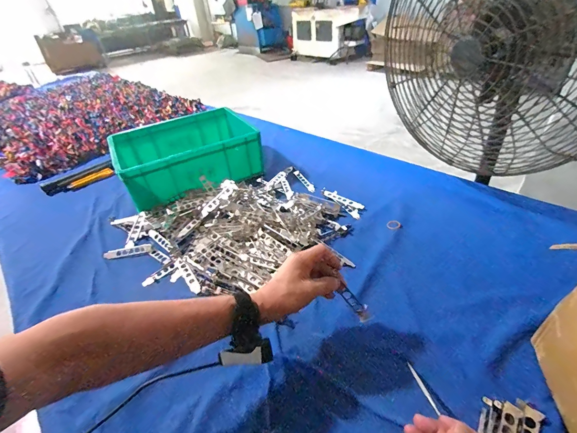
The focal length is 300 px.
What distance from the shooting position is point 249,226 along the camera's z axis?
703mm

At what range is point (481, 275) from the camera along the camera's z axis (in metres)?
0.566

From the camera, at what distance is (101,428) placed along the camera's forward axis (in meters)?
0.412

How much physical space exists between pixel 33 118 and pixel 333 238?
1.862m

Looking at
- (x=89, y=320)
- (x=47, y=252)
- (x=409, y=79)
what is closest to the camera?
(x=89, y=320)

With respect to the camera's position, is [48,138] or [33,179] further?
[48,138]

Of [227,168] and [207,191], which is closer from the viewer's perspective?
[207,191]

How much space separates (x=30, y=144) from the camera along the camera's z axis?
126.6cm

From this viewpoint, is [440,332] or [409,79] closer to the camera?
[440,332]

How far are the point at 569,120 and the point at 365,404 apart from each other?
608 millimetres

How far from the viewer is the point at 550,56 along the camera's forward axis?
1.720ft

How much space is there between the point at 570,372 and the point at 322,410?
0.306m

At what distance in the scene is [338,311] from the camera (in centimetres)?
54.6

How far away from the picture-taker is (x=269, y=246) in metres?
0.658

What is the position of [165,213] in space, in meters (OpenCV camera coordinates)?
(-0.323, -0.008, 0.782)

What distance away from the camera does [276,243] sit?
0.662 metres

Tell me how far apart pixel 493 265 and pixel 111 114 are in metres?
1.786

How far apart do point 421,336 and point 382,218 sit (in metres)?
0.312

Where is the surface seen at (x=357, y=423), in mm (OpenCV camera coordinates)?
(93, 277, 398)

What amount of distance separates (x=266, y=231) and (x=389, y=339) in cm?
33.4

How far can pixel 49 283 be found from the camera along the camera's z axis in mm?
656

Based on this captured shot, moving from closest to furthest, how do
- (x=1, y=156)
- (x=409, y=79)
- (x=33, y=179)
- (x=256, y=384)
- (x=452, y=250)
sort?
(x=256, y=384)
(x=452, y=250)
(x=409, y=79)
(x=33, y=179)
(x=1, y=156)

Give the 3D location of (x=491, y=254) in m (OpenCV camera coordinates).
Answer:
(0.418, 0.078, 0.611)
